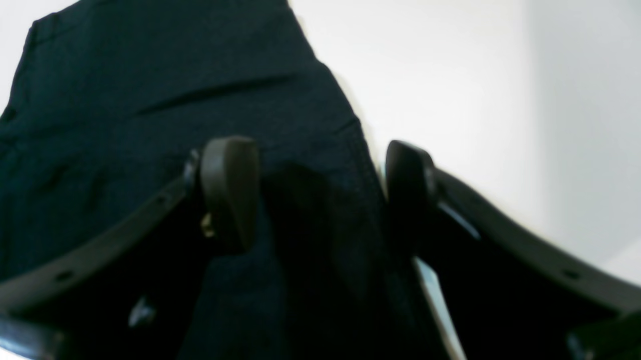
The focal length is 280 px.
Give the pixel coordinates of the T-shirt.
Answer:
(151, 100)

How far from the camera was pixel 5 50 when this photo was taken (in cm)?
21.1
